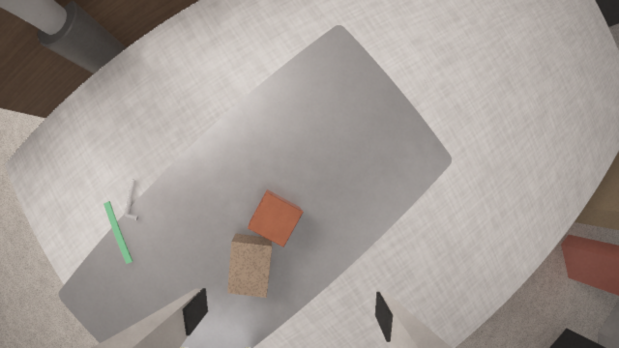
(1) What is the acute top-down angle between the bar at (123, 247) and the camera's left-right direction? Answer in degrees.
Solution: 70 deg.
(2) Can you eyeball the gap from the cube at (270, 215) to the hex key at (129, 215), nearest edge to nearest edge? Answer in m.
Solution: 0.162m.
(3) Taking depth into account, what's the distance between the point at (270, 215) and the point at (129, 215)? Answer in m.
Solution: 0.207m.
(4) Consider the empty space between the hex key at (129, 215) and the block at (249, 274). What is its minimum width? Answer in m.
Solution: 0.143m.
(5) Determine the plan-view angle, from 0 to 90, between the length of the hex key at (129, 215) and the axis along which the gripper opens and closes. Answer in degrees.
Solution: 73 deg.
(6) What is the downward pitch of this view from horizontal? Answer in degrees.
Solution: 82 deg.
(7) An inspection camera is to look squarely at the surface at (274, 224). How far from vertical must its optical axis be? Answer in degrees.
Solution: 0 deg.
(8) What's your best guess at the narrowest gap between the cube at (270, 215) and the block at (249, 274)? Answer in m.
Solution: 0.006m.
